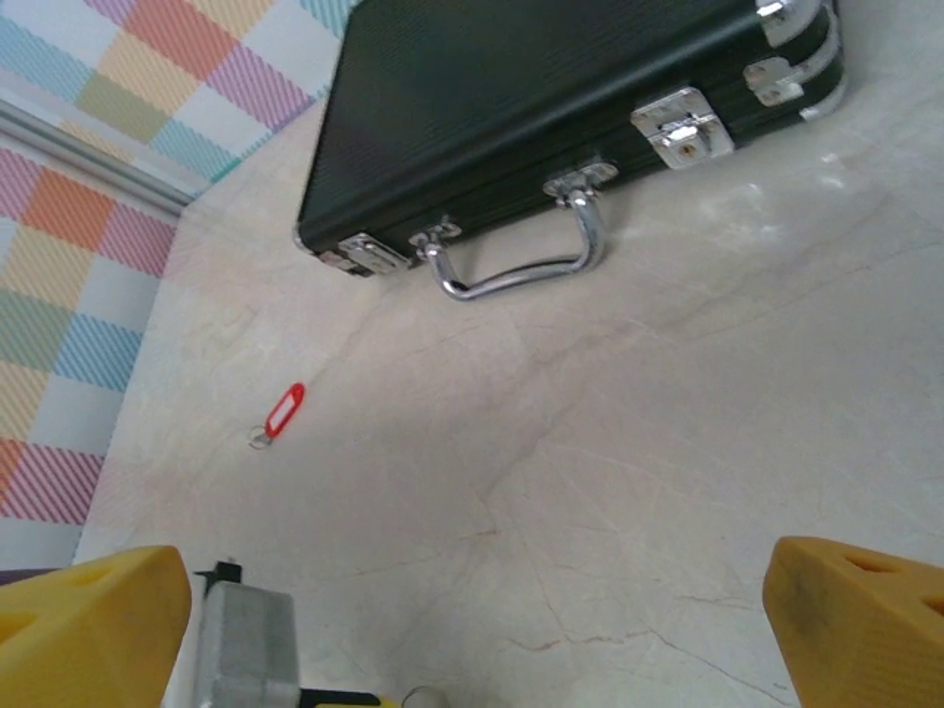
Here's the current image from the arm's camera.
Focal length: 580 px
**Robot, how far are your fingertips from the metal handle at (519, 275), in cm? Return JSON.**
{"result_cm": 22.0}

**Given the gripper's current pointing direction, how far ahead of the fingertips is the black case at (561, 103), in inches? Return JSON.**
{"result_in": 7.4}

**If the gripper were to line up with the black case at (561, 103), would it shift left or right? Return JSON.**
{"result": "right"}

